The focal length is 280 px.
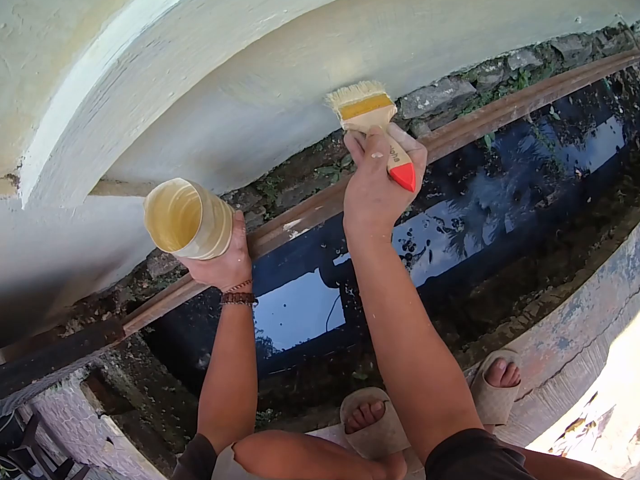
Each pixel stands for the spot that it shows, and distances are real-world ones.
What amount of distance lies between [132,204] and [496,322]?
681 mm

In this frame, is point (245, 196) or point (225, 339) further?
point (245, 196)

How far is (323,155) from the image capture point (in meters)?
0.55

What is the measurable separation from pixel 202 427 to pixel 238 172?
15.76 inches

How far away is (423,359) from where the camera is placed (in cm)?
23.0

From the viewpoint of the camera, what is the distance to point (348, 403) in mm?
455

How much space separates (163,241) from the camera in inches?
11.60

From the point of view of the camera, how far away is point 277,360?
85.7 centimetres

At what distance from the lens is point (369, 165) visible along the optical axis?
0.24 metres

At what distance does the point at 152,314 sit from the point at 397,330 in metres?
0.46

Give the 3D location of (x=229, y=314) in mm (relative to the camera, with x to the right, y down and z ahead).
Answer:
(-125, 103, 362)

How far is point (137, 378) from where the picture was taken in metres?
0.59

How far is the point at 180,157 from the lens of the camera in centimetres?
31.1

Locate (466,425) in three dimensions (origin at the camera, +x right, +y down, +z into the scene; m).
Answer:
(0.151, 0.183, 0.206)

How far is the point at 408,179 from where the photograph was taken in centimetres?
23.8

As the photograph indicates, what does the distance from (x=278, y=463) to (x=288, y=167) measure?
0.50 m

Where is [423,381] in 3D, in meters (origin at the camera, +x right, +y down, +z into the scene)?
(0.100, 0.132, 0.227)

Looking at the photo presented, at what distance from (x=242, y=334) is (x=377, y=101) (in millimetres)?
350

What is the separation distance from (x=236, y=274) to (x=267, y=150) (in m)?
0.20
